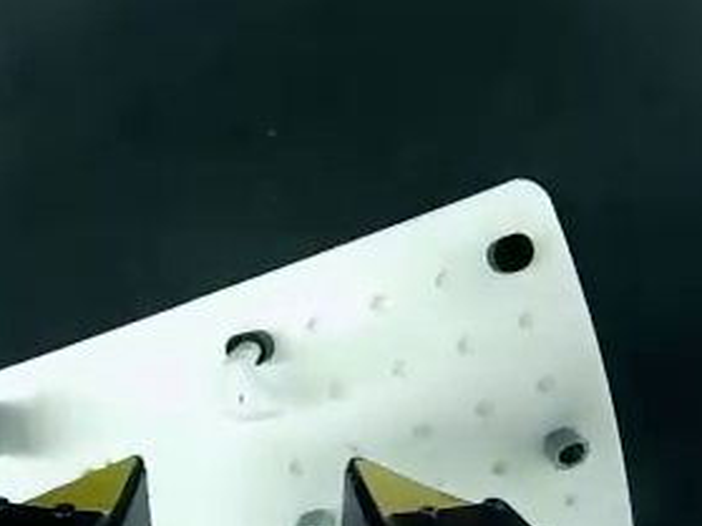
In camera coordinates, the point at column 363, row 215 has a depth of 16.5 cm.
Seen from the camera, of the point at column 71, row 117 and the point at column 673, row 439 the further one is the point at column 71, row 117.
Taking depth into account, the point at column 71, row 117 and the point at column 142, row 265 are 6.7 cm apart.
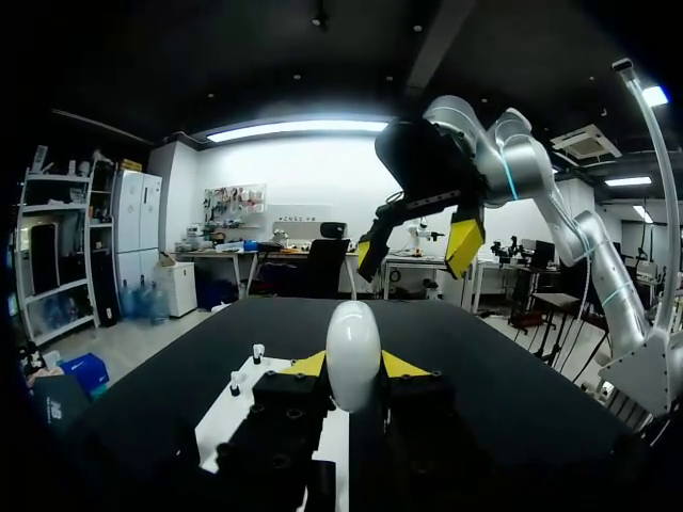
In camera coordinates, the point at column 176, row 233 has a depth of 264.5 cm.
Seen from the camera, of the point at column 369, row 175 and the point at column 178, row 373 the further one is the point at column 369, row 175.
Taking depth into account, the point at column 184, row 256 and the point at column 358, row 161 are 283.6 cm apart.
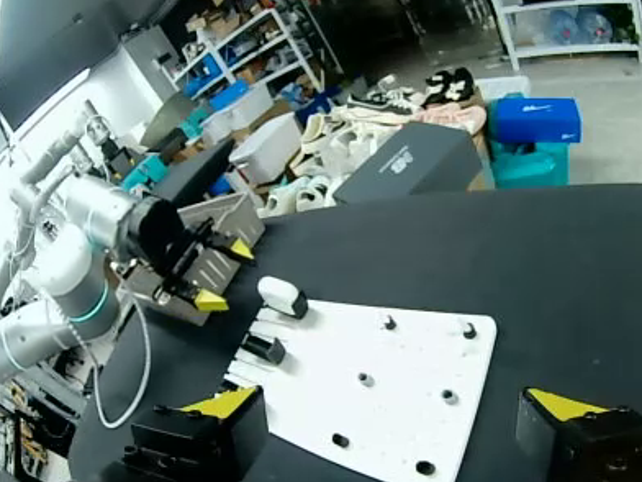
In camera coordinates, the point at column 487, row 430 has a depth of 20.6 cm.
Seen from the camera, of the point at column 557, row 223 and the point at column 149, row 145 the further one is the point at column 149, row 145.
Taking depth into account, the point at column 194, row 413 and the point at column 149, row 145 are 440.8 cm apart.
